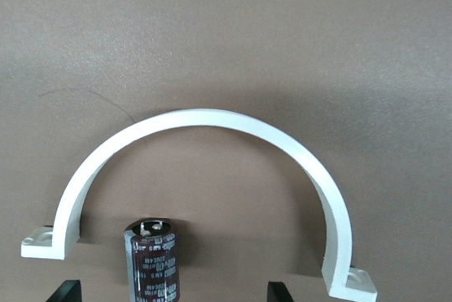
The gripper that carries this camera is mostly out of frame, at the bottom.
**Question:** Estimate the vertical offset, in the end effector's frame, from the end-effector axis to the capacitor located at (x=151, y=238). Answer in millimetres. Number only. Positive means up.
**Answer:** 30

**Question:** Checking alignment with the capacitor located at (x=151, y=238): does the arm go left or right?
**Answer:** left

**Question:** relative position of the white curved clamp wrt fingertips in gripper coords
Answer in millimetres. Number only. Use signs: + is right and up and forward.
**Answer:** 95, 4, 9

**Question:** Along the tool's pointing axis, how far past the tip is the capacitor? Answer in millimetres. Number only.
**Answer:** 5

